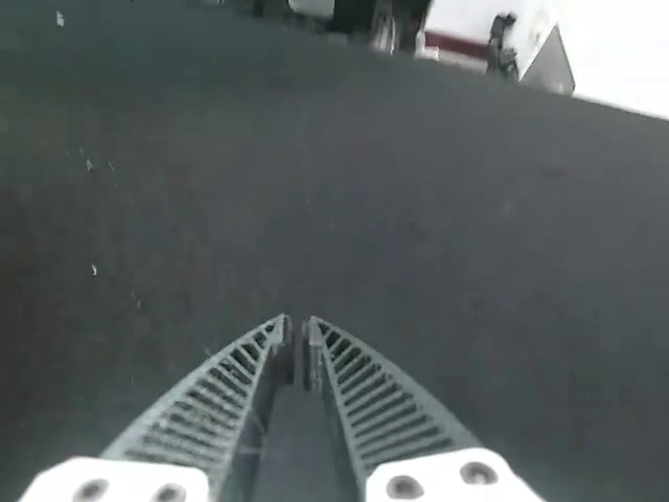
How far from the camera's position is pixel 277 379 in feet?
0.387

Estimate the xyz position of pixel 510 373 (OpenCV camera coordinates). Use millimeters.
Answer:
(96, 70, 271)

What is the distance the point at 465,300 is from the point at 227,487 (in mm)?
235

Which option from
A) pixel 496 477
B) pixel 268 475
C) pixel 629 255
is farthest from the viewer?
pixel 629 255

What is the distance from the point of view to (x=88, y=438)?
23.0 cm

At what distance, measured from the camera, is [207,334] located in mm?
263

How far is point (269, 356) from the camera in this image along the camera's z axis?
113 mm

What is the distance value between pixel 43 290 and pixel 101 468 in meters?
0.233

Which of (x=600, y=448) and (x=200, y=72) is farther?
(x=200, y=72)

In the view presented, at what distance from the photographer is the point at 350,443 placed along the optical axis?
0.087 metres

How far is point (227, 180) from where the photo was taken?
1.061 feet

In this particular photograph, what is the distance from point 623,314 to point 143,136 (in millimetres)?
344

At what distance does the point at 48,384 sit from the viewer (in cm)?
24.0

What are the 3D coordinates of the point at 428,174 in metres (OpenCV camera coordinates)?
(0.063, -0.057, 0.347)

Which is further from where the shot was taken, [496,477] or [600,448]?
[600,448]

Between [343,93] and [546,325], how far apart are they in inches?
9.22

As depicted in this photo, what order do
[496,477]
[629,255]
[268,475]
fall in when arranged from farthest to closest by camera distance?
[629,255], [268,475], [496,477]

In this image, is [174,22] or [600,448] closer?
[600,448]

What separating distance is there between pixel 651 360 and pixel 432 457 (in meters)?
0.270

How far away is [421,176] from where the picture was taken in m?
0.346

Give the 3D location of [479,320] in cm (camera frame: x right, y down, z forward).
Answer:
(8.3, 4.2, 28.7)

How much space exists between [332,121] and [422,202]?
0.098 meters

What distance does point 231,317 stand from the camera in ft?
0.885
